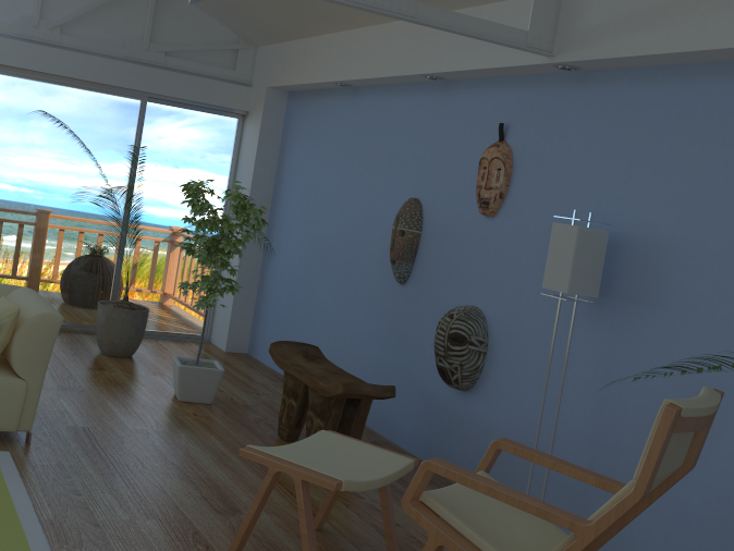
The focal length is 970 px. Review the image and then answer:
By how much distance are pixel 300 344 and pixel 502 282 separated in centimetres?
139

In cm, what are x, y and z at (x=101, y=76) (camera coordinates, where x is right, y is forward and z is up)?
(-209, 742, 157)

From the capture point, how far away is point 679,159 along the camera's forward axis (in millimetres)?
4158

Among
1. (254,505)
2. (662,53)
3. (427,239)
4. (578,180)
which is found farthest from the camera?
(427,239)

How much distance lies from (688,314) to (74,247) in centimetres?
510

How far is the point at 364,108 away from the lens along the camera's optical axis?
21.9ft

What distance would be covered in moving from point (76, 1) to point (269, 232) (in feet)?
7.84

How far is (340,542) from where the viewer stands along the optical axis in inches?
160

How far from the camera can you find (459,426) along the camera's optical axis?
5.34 meters

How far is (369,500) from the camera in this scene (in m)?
4.70

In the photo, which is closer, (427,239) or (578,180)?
(578,180)

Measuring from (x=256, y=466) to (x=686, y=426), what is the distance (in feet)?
8.27

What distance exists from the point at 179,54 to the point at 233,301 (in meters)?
2.08

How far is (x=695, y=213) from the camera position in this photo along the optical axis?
4.05m

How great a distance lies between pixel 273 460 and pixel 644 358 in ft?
5.51

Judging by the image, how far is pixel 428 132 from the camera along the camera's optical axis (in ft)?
19.4

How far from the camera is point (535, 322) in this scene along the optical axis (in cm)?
487

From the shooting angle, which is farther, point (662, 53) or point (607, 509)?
point (662, 53)

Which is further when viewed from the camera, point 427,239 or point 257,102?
point 257,102

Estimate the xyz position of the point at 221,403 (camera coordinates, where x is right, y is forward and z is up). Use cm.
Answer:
(-92, 613, -81)

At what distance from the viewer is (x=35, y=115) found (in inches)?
287

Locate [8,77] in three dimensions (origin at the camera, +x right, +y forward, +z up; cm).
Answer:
(-275, 716, 151)

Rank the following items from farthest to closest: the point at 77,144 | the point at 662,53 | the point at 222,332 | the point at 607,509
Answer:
the point at 222,332 > the point at 77,144 > the point at 662,53 > the point at 607,509
